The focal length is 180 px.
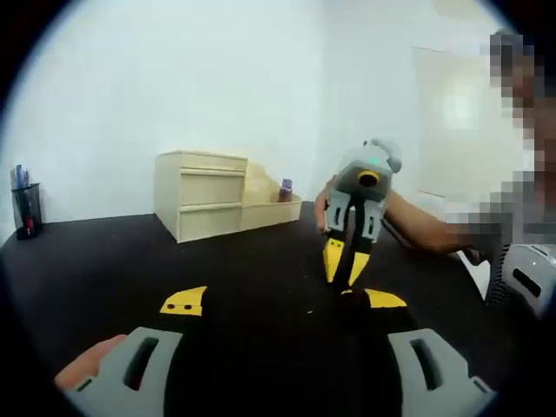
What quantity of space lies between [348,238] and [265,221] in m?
0.20

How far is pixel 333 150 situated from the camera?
838 mm

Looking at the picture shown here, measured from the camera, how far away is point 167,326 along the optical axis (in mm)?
63

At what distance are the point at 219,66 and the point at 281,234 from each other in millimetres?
511

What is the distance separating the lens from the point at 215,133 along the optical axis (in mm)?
477

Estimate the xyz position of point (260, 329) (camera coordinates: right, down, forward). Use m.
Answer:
(-0.018, 0.102, 0.130)

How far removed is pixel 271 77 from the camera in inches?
22.16

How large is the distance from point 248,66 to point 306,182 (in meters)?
0.59

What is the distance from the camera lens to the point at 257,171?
615mm

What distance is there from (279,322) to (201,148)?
0.47m

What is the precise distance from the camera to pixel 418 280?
0.22m

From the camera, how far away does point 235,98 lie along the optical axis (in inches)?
19.20

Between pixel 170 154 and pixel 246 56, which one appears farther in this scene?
pixel 246 56

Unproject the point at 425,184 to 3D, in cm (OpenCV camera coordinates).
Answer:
(60.8, -10.1, 59.9)

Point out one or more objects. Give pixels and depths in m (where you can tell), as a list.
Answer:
- small purple-capped bottle [286, 189]: 0.498 m
- mesh pen cup [26, 208]

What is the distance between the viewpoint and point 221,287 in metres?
0.18

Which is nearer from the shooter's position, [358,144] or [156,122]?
[156,122]

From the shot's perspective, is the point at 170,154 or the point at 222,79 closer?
the point at 170,154
